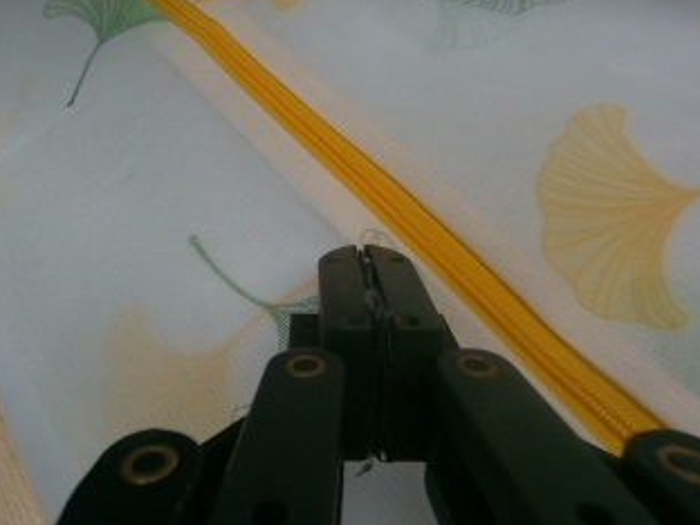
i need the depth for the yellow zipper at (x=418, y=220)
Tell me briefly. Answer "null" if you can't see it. It's 4.7 inches away.
